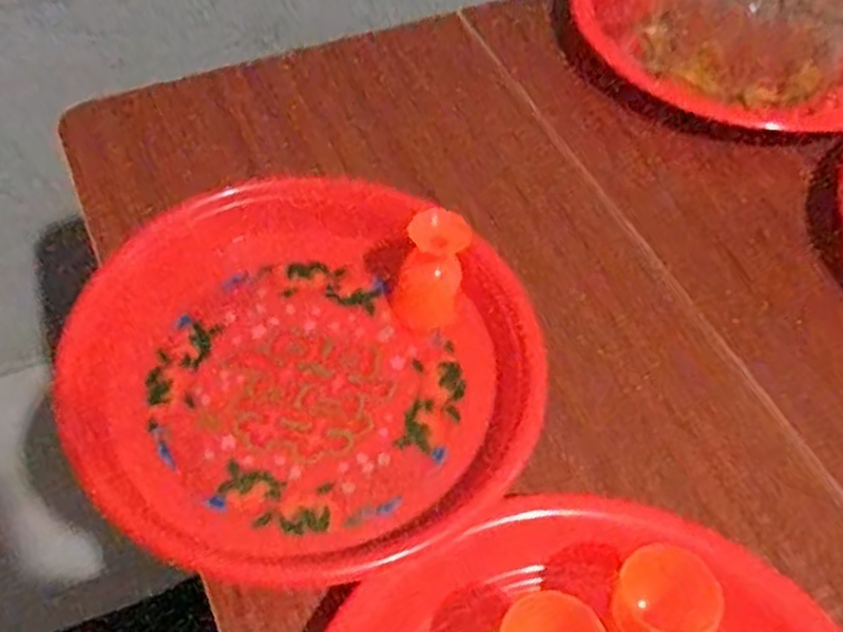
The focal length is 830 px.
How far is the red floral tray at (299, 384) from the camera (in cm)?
45.2
